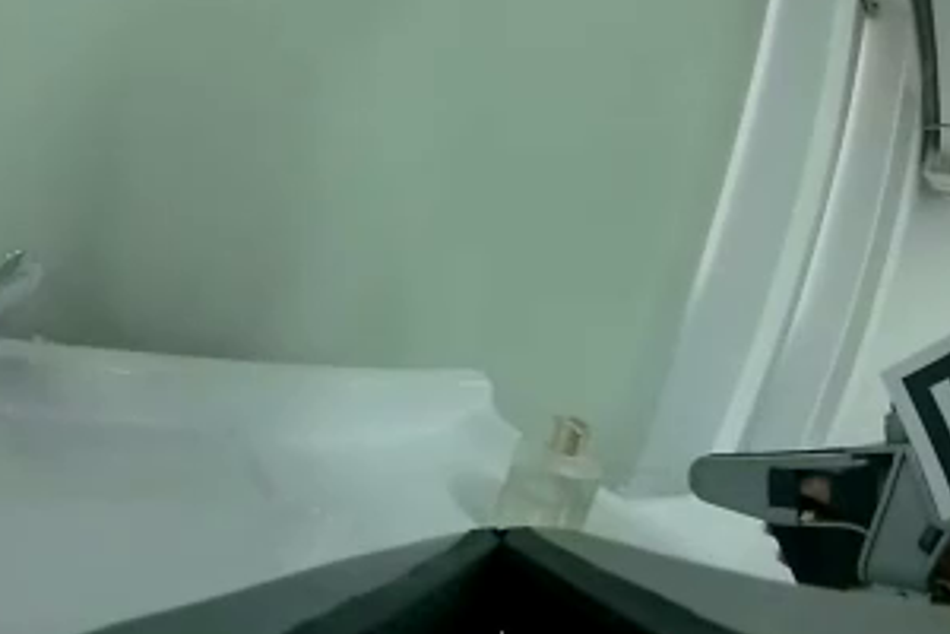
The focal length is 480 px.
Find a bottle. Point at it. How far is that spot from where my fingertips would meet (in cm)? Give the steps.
Where the fingertips would meet: pixel (519, 519), depth ≈ 11.0 cm
Bottle: pixel (552, 483), depth ≈ 32.3 cm
Forward = object depth - fingertip depth = 32.3 - 11.0 = 21.3 cm
Right of the fingertips ≈ 3.8 cm
Down from the fingertips ≈ 7.7 cm
Distance = sqrt(forward^2 + right^2 + down^2) = sqrt(21.3^2 + 3.8^2 + 7.7^2) = 23.0 cm
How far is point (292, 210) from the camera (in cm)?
49.3
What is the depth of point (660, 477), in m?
1.247
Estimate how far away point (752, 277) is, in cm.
116.0
